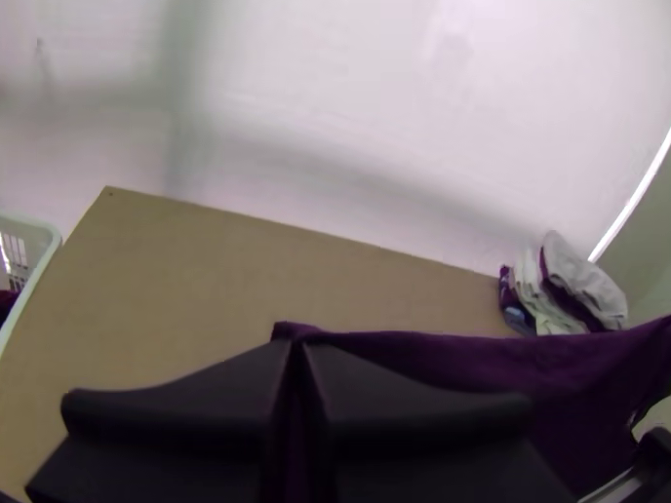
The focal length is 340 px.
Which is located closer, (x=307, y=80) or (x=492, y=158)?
(x=307, y=80)

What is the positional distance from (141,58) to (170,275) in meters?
0.381

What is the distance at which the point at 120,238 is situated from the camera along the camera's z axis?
1.506 feet

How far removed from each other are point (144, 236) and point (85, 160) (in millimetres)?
261

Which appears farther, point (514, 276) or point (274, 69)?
point (514, 276)

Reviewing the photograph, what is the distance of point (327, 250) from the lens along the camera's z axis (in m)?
0.634

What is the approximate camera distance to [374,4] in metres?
0.451

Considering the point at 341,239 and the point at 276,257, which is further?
the point at 341,239

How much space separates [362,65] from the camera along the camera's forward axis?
20.60 inches

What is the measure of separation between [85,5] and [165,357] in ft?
1.956

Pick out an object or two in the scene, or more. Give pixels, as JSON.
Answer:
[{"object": "t-shirt", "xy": [473, 362]}]

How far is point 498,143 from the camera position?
0.652m

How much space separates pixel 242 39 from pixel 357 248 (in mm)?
450

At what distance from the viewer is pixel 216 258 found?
51.1 centimetres

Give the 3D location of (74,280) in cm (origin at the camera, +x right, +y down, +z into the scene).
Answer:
(-36.4, 4.0, 36.8)

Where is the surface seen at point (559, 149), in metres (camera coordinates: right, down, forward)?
(0.563, -0.249, 0.673)

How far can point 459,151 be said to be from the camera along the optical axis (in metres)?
0.656

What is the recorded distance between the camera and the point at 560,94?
1.893ft
